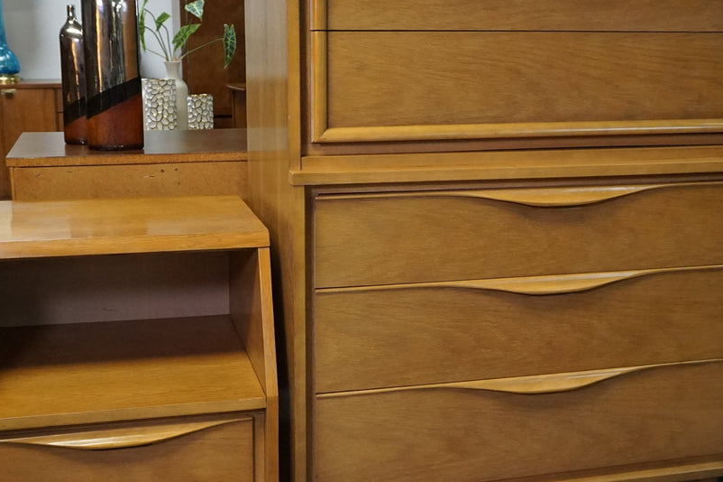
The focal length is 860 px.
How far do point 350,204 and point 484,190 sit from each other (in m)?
0.22

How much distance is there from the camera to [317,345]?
1.32m

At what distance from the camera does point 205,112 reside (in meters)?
2.69

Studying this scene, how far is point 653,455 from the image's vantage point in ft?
5.09

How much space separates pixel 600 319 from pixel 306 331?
502 millimetres

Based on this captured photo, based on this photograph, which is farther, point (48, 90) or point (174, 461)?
point (48, 90)

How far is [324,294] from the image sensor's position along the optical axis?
130cm

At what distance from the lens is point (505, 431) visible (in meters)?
1.45

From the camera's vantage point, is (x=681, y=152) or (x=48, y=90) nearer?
(x=681, y=152)

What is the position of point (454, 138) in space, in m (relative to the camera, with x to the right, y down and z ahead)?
(0.14, -0.16, 1.33)

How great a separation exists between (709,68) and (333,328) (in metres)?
0.74

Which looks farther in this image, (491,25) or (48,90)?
(48,90)

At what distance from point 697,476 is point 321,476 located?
71 centimetres

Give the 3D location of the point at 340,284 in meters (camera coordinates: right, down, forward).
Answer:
(-0.03, 0.07, 1.31)

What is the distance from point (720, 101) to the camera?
1455mm

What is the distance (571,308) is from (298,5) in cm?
65

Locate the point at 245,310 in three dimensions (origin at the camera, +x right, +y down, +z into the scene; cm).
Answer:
(-20, 12, 149)

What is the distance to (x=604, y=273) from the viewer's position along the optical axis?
1.43 m

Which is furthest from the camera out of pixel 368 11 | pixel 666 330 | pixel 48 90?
pixel 48 90

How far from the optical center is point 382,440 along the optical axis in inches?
54.4

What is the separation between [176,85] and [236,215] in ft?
3.17

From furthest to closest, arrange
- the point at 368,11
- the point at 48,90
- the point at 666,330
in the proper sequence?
the point at 48,90 > the point at 666,330 > the point at 368,11

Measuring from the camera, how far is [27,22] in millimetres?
4334
